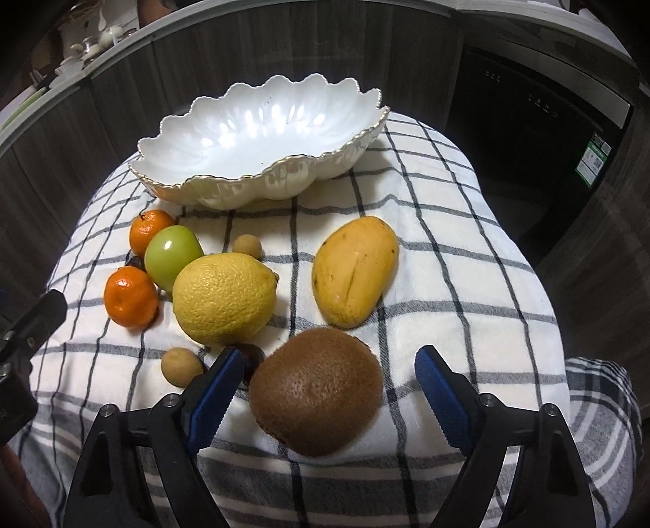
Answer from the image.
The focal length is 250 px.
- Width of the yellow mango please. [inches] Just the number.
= 1.9
